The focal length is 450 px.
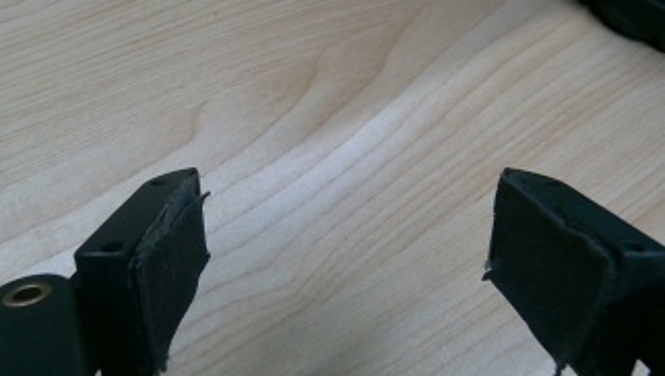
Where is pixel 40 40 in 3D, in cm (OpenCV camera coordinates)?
(-11.2, -5.7, 16.9)

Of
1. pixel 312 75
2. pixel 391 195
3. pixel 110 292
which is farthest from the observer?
pixel 312 75

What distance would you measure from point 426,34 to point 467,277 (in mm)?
110

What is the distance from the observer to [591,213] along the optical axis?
8.0 centimetres

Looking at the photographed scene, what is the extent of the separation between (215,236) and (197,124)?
44 millimetres

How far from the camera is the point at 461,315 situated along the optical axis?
5.37 inches

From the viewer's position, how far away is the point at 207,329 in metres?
0.124

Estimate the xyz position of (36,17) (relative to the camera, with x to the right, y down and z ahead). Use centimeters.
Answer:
(-11.7, -6.7, 17.5)

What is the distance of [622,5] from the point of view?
0.655 ft

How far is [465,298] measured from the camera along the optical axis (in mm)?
139

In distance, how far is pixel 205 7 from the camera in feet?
0.620

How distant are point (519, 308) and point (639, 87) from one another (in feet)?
0.513

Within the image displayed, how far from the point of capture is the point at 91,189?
142 millimetres

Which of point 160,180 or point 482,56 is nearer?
point 160,180

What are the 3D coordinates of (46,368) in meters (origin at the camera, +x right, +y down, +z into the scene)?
(-0.036, 0.023, 0.053)

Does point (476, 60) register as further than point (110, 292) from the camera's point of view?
Yes

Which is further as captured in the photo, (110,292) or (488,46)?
(488,46)

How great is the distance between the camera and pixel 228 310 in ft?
0.420

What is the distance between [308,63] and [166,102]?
57 mm

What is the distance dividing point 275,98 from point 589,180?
4.76 inches

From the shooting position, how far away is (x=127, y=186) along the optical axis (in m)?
0.143

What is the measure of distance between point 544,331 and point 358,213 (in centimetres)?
7.5

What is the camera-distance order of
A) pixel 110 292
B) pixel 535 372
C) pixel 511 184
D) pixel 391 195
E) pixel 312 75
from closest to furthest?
pixel 110 292 → pixel 511 184 → pixel 535 372 → pixel 391 195 → pixel 312 75
